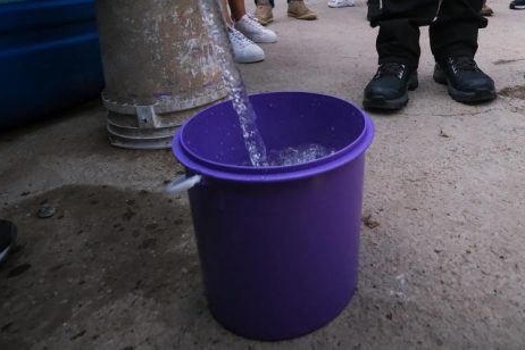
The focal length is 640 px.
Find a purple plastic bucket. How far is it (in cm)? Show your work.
Position in the image: (277, 213)
Edges: (273, 338), (282, 92)
Size in the image = sqrt((282 - 273)^2 + (338 - 92)^2) = 246 px
Actual size: about 35.8 cm
Distance = focal length * actual size / size in the image = 640 * 35.8 / 246 = 93.1 cm
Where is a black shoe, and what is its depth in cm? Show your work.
Position in the image: (464, 80)
Edges: (436, 64), (496, 97)
Size in the image = sqrt((496 - 436)^2 + (97 - 64)^2) = 68 px
Actual size: about 17.8 cm
Distance = focal length * actual size / size in the image = 640 * 17.8 / 68 = 167.5 cm
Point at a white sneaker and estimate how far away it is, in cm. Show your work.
Position in the image: (255, 31)
Edges: (236, 21), (275, 41)
Size in the image = sqrt((275 - 236)^2 + (41 - 21)^2) = 44 px
Actual size: about 17.7 cm
Distance = focal length * actual size / size in the image = 640 * 17.7 / 44 = 257.5 cm
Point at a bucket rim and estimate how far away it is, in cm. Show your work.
Position in the image: (274, 171)
Edges: (181, 161), (372, 139)
Size in the image = sqrt((372 - 181)^2 + (161 - 139)^2) = 192 px
Actual size: about 26.3 cm
Distance = focal length * actual size / size in the image = 640 * 26.3 / 192 = 87.7 cm
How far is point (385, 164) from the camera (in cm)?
139.5
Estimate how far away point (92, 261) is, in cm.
115.2
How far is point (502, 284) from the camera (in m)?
1.024
